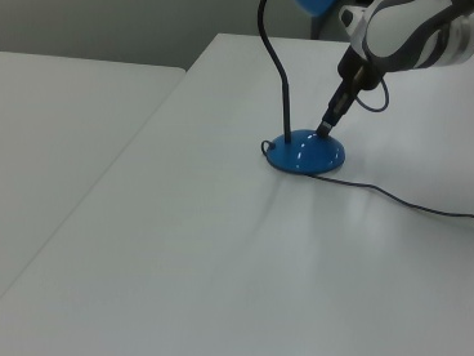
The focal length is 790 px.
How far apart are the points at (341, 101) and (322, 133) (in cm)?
9.6
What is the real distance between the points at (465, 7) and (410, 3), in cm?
7.9
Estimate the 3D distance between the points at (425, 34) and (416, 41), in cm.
1.6
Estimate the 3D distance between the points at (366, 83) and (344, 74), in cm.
3.8
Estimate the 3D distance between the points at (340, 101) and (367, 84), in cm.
5.0
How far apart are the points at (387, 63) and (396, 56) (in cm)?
2.2
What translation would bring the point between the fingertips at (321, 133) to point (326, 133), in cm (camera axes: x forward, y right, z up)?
-1.2, 0.7, -0.2
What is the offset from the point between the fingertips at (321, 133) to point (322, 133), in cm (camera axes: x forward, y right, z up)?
-1.7, -0.1, -0.2
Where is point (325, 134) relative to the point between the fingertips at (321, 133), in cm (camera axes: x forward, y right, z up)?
-1.8, 0.3, -0.5
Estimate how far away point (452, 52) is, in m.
1.118
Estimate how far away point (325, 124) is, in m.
1.369
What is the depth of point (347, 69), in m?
1.272
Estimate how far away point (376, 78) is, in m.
1.268
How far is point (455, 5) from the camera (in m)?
1.010
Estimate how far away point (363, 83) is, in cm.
127.2
